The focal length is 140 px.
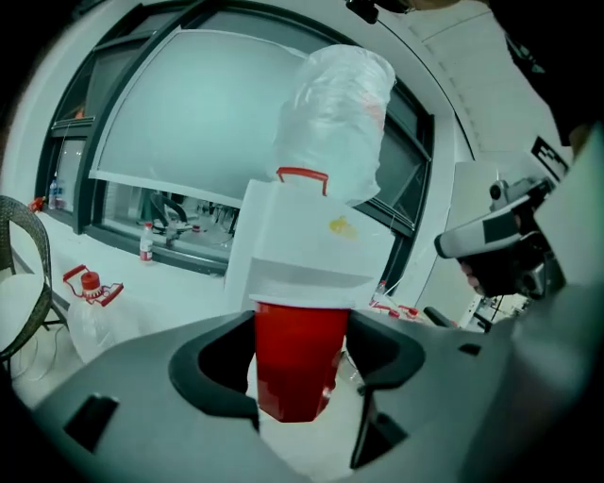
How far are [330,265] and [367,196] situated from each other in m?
0.197

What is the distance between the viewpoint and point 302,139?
23.9 cm

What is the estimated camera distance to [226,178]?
2.214 feet

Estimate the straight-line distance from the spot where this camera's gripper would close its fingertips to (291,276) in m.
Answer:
0.130

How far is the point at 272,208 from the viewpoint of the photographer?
168 millimetres

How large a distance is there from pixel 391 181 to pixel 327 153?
127.1 centimetres

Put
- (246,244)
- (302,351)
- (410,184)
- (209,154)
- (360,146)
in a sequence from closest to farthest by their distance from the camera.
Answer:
(302,351) → (246,244) → (360,146) → (209,154) → (410,184)

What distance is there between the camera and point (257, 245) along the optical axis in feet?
0.561

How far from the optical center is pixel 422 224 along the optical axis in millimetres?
1137

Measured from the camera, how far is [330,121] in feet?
0.715

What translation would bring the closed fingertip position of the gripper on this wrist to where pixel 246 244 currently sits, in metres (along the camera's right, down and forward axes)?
(-0.075, -0.048, 0.057)

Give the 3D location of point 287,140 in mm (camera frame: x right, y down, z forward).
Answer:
(-29, -204, 253)

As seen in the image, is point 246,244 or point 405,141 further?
point 405,141

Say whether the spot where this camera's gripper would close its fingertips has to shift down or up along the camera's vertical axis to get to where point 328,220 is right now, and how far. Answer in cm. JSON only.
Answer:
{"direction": "up", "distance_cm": 8.2}

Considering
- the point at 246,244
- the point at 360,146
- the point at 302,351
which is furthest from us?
the point at 360,146

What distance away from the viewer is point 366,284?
0.936 ft

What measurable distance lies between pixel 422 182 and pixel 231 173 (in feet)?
5.487

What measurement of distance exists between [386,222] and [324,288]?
3.333ft

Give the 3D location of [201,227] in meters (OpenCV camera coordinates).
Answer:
(-0.639, -0.080, 0.799)

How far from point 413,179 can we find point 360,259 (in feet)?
5.256

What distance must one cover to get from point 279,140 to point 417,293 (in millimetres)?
1508

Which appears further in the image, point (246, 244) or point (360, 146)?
point (360, 146)

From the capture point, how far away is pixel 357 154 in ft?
0.804

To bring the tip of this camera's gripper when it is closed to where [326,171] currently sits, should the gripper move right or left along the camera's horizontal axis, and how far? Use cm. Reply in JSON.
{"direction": "right", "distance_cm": 3.7}

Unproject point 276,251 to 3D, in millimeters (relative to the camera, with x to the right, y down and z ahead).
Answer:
(-32, 14, 181)

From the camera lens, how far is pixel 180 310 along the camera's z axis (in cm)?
42.2
